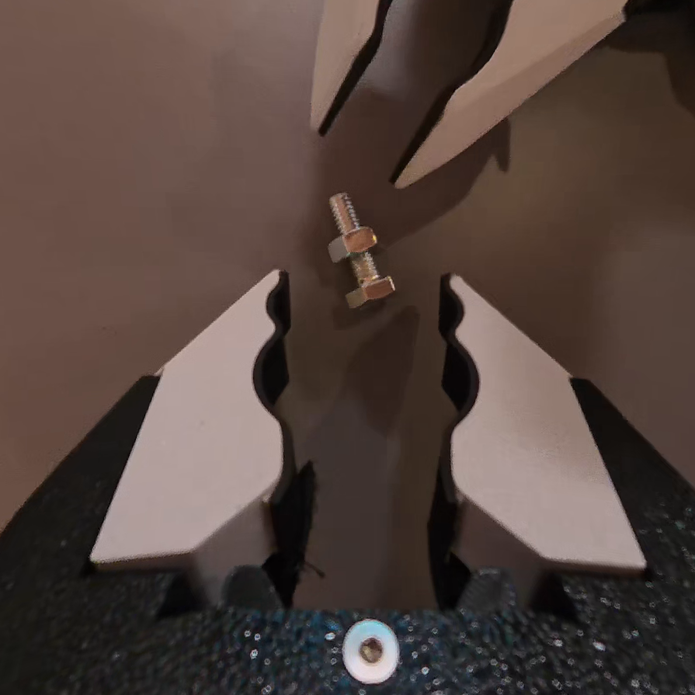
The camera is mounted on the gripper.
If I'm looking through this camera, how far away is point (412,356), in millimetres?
Approx. 165 mm
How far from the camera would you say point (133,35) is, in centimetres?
Approx. 16.0 cm
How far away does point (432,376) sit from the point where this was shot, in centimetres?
Approx. 16.6 cm
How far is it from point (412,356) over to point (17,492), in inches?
Approx. 5.1 in
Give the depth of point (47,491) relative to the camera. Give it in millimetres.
Approx. 73 mm
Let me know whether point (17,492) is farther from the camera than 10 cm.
Yep
